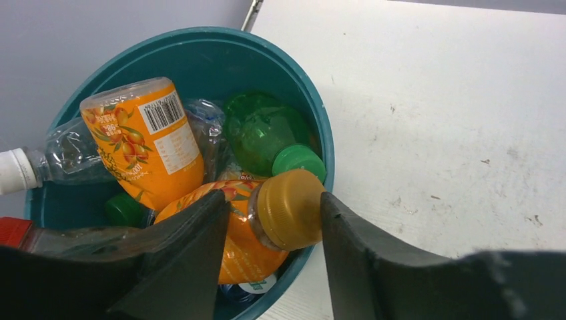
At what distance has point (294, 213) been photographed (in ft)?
0.436

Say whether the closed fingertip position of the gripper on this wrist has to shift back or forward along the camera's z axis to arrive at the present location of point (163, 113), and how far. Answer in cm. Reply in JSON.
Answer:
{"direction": "forward", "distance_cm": 4.1}

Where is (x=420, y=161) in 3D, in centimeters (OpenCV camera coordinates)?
(21.2, -0.3, 43.9)

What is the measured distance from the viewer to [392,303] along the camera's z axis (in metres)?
0.056

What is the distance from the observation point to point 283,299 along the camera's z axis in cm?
41.9

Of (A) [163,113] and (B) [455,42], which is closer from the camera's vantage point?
(A) [163,113]

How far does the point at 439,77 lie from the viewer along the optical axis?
1.554 ft

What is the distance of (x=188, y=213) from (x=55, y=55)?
0.302 m

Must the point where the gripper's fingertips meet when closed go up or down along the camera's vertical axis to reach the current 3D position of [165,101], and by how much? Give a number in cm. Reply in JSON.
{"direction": "up", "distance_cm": 5.8}

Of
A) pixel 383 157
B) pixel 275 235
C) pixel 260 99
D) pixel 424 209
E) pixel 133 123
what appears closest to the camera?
pixel 275 235

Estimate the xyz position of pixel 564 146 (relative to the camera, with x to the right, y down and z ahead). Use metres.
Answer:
(0.400, -0.024, 0.403)

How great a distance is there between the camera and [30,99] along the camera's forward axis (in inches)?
11.10

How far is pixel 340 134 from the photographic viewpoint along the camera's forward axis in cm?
48.0

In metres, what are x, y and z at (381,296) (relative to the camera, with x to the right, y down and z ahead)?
(0.020, 0.027, 0.058)

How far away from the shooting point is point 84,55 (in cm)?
32.1

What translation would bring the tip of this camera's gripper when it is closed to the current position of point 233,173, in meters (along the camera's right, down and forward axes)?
(-0.034, -0.009, 0.088)

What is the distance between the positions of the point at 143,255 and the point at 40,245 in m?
0.171

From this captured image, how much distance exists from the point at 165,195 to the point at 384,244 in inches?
6.46

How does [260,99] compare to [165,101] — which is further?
[260,99]

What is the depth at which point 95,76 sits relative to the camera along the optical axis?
0.822ft

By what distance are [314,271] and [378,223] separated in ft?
0.389

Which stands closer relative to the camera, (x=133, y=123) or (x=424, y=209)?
(x=133, y=123)

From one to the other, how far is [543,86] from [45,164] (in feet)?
2.059

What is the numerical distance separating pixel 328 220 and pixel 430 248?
352 mm

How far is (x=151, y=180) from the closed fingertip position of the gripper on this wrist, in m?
0.096

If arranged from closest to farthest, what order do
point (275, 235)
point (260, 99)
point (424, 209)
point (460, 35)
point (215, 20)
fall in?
point (275, 235) < point (260, 99) < point (424, 209) < point (460, 35) < point (215, 20)

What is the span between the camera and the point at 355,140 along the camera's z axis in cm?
47.1
